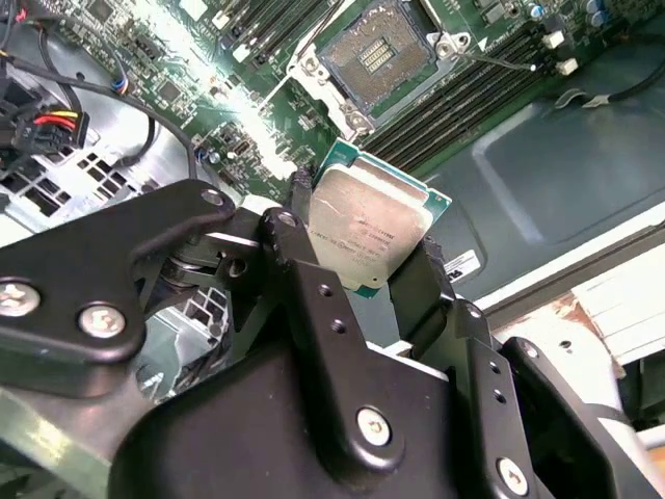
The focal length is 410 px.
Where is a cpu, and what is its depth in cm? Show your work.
Location: (365, 234)
Edge pixels: (311, 194), (412, 250)
Span in the image = sqrt((412 - 311)^2 + (250 - 194)^2) = 115 px
Physical span ≈ 4.3 cm
Distance from the camera = focal length * physical span / span in the image = 410 * 4.3 / 115 = 15.3 cm
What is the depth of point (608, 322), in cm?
43.7
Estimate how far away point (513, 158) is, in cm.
25.9
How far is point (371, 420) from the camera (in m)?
0.065
